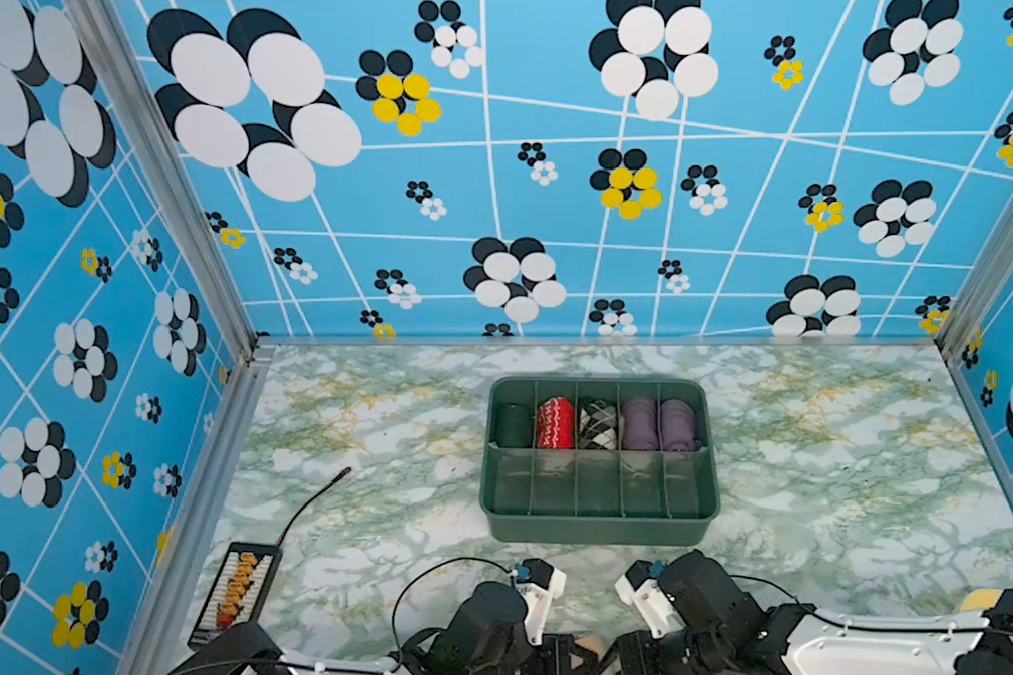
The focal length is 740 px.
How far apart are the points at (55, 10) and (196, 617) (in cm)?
70.9
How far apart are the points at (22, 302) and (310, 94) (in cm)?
41.9
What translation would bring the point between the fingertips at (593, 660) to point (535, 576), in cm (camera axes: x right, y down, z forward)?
-6.7, -10.8, -4.4
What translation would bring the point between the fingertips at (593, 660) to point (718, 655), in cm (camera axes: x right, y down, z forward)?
10.8, -6.3, -17.1
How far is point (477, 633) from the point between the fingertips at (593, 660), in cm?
23.0
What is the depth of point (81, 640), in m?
0.86
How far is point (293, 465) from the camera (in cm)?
107.4
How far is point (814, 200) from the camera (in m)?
1.07
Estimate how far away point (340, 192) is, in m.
1.05
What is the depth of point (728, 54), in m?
0.91
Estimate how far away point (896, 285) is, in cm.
117.9
